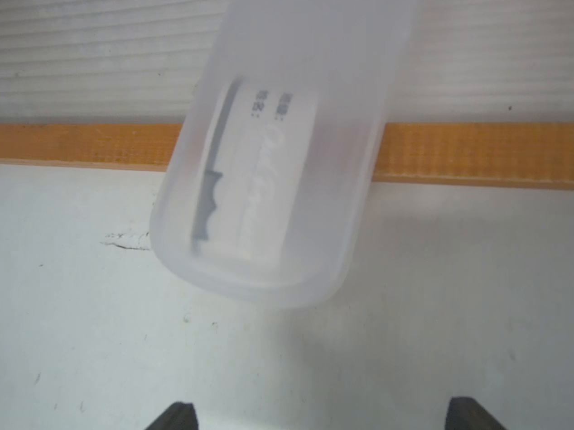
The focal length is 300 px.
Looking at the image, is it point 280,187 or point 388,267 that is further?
point 388,267

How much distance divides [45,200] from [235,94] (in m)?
0.144

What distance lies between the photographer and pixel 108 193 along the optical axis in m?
0.172

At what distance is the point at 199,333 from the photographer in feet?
0.462

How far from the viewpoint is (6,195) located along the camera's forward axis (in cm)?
19.2

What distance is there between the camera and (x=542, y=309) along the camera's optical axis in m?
0.109

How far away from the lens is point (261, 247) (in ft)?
0.333

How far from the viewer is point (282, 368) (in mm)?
128

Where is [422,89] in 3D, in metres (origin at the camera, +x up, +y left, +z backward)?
(0.048, -0.056, -0.129)

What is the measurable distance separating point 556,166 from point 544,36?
5.3 centimetres

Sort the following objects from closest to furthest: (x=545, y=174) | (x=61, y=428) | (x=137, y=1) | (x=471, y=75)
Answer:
(x=545, y=174)
(x=471, y=75)
(x=61, y=428)
(x=137, y=1)

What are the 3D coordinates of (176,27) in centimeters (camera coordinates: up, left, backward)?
(9.3, 5.9, -16.9)

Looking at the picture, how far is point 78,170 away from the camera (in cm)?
18.1

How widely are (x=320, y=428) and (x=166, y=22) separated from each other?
0.201 metres

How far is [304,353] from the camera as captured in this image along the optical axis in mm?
127

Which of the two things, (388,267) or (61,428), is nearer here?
(388,267)

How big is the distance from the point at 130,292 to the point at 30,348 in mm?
67

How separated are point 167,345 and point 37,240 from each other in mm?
105

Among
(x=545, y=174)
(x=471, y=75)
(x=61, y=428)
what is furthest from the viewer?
(x=61, y=428)

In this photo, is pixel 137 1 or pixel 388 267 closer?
pixel 388 267

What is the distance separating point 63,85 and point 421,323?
8.87 inches

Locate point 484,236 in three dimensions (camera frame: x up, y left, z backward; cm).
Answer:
(-0.8, -7.8, -11.9)

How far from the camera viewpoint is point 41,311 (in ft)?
0.546
